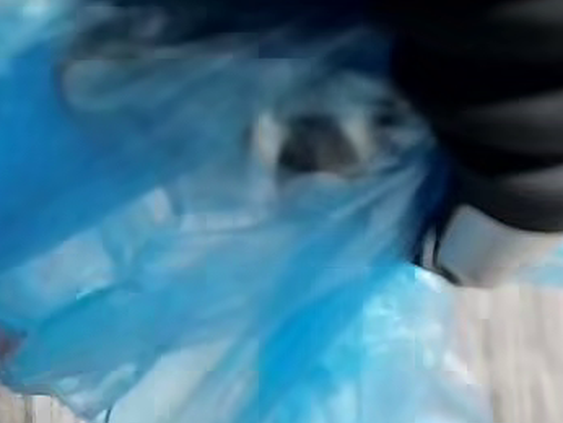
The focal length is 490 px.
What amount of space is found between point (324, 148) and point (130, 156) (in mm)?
38

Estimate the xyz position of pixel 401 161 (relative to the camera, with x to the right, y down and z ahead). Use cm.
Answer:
(2.2, -0.9, 9.1)

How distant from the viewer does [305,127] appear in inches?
3.68

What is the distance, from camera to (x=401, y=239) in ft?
0.314

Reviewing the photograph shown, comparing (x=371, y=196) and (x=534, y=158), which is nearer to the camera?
(x=534, y=158)

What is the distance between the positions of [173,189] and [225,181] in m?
0.011

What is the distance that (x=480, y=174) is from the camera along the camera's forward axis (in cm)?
7.4

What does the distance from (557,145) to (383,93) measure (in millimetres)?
34

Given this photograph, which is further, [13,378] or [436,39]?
[13,378]

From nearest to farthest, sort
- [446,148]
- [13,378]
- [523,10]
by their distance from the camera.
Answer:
1. [523,10]
2. [446,148]
3. [13,378]

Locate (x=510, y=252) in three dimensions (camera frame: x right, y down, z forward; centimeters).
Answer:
(4.2, 0.8, 9.1)

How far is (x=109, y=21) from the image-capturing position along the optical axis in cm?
8.7

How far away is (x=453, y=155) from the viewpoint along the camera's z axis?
76 millimetres

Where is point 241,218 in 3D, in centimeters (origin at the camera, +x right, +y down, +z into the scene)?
(-0.8, 0.2, 9.9)

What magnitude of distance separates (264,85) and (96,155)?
0.119 feet

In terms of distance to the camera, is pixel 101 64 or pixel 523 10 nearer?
pixel 523 10

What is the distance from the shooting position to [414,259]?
0.099 metres

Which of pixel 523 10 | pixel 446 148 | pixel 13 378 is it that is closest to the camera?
pixel 523 10

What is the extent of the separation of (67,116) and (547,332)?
1.123 m

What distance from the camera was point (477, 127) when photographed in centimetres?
6.5

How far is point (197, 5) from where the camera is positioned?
8.3 cm

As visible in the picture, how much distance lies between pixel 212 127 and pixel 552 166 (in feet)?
0.188

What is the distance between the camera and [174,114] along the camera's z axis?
0.095 meters
